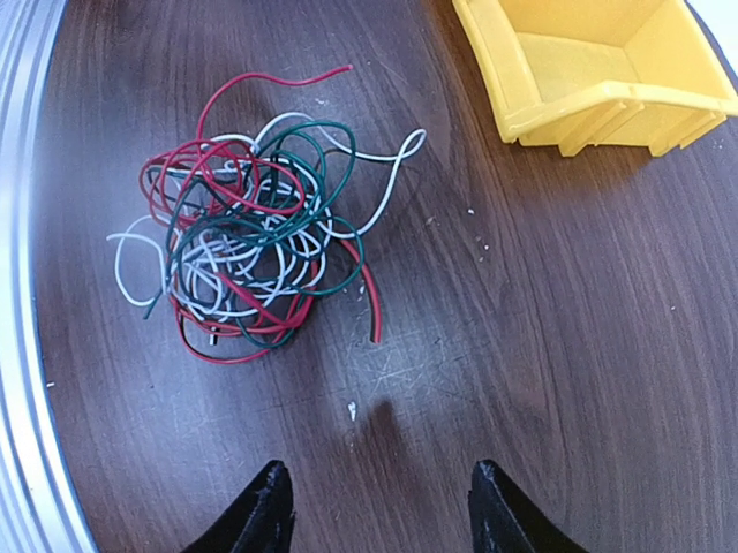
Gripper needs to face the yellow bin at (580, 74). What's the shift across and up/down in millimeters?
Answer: 153 mm to the right, then 129 mm up.
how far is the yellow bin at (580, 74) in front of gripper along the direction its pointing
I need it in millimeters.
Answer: 219 mm.
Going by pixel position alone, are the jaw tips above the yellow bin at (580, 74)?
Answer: No.
